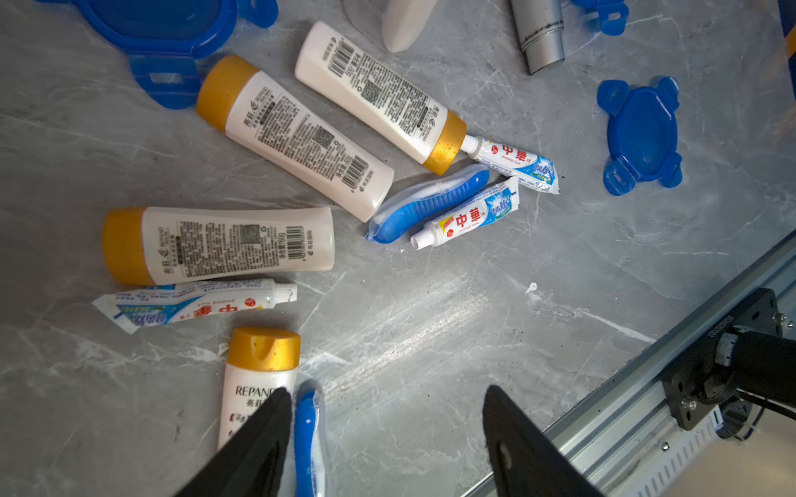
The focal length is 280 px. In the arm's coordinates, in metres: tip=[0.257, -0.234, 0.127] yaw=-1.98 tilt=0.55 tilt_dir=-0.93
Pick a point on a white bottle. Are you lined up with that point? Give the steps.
White bottle: pixel (244, 102)
Going straight down, the gripper lands at: (343, 319)
Error right in the picture ≈ -0.060 m
Error up in the picture ≈ 0.126 m
Picture right, in the arm's axes = (cos(yaw), sin(yaw)) = (cos(-1.98), sin(-1.98)) = (-0.398, -0.917)
Picture up, in the arm's axes = (-sin(yaw), cos(yaw)) = (0.917, -0.398)
Move = error right · picture right + error up · picture up = -0.060 · (-0.398, -0.917) + 0.126 · (0.917, -0.398) = (0.139, 0.005) m
Target = tip + move = (0.257, -0.234) + (0.139, 0.005) = (0.396, -0.229) m
Length of the move = √(0.139² + 0.005²) = 0.139 m
Lined up (within 0.02 m)? 0.139 ≥ 0.02, so no
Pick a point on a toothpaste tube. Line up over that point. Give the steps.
Toothpaste tube: pixel (153, 306)
Going straight down, the gripper lands at: (343, 319)
Error right in the picture ≈ -0.108 m
Error up in the picture ≈ 0.018 m
Picture right, in the arm's axes = (cos(yaw), sin(yaw)) = (cos(-1.98), sin(-1.98)) = (-0.398, -0.917)
Picture up, in the arm's axes = (-sin(yaw), cos(yaw)) = (0.917, -0.398)
Move = error right · picture right + error up · picture up = -0.108 · (-0.398, -0.917) + 0.018 · (0.917, -0.398) = (0.059, 0.092) m
Target = tip + move = (0.257, -0.234) + (0.059, 0.092) = (0.316, -0.142) m
Length of the move = √(0.059² + 0.092²) = 0.109 m
Lined up before moving (within 0.02 m)? 0.109 ≥ 0.02, so no
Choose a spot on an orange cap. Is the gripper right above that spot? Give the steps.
Orange cap: pixel (122, 240)
Going straight down, the gripper lands at: (343, 319)
Error right in the picture ≈ -0.119 m
Error up in the picture ≈ 0.052 m
Picture right, in the arm's axes = (cos(yaw), sin(yaw)) = (cos(-1.98), sin(-1.98)) = (-0.398, -0.917)
Picture up, in the arm's axes = (-sin(yaw), cos(yaw)) = (0.917, -0.398)
Move = error right · picture right + error up · picture up = -0.119 · (-0.398, -0.917) + 0.052 · (0.917, -0.398) = (0.095, 0.088) m
Target = tip + move = (0.257, -0.234) + (0.095, 0.088) = (0.352, -0.146) m
Length of the move = √(0.095² + 0.088²) = 0.129 m
Lined up (within 0.02 m)? 0.129 ≥ 0.02, so no
